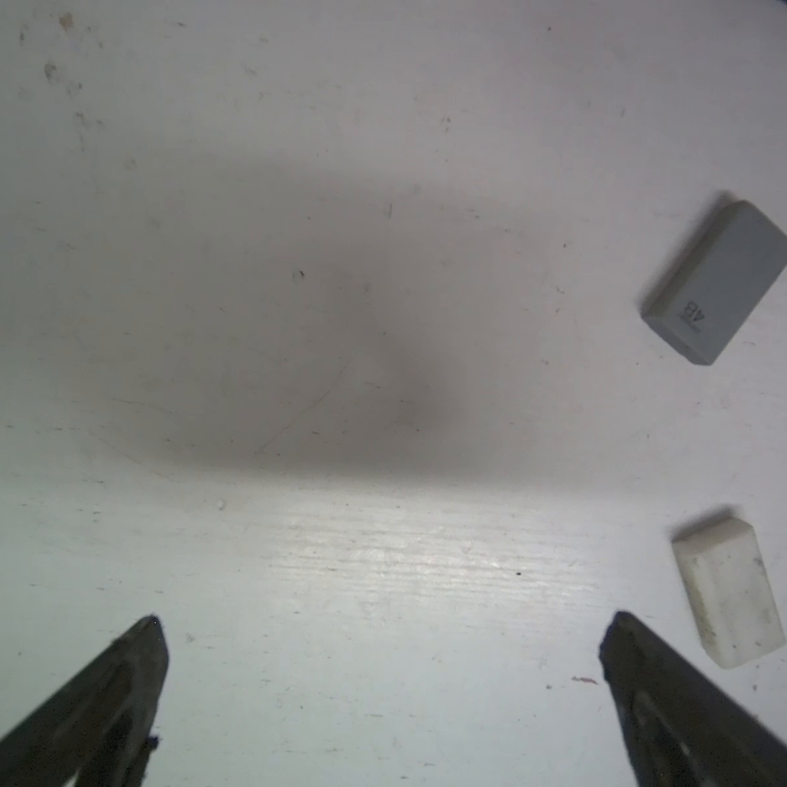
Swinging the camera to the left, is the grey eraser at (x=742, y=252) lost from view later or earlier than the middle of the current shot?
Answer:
earlier
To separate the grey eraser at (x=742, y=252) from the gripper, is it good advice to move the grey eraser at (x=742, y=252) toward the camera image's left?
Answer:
no
